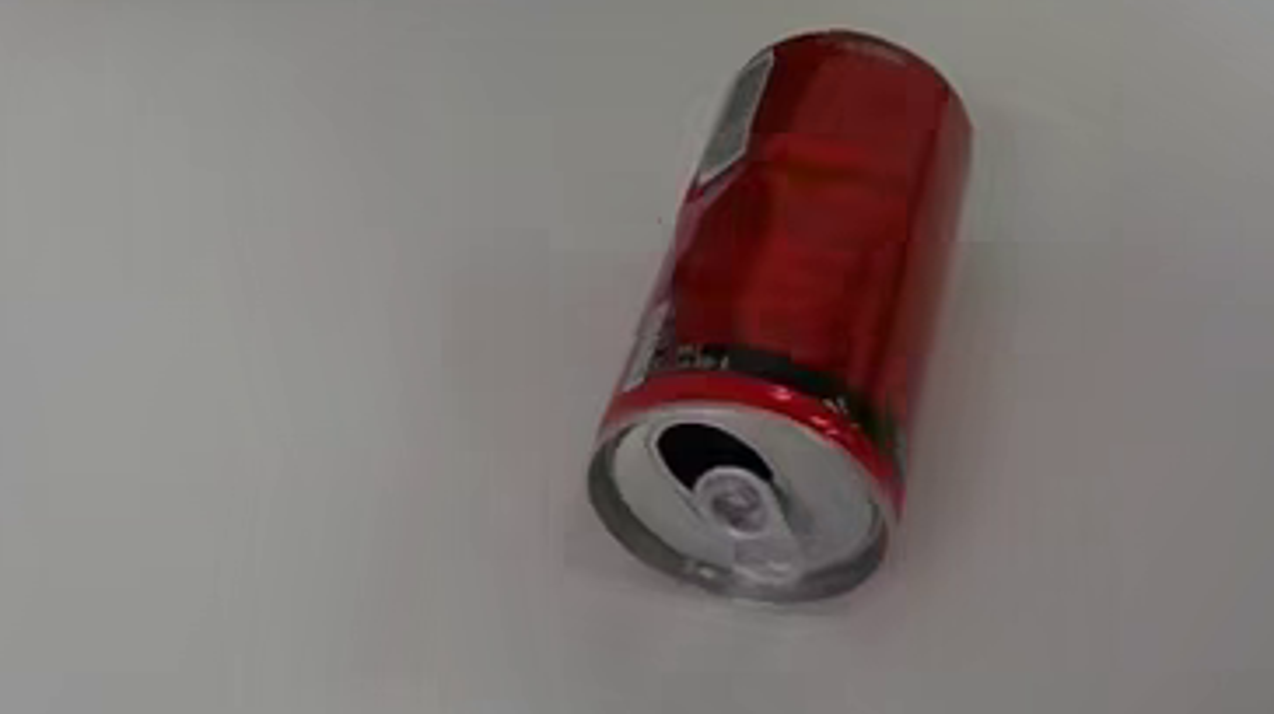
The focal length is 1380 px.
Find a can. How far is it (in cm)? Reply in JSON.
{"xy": [789, 278], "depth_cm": 22.8}
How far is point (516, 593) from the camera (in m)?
0.255
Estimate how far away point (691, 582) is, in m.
0.250
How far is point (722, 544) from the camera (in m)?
0.238
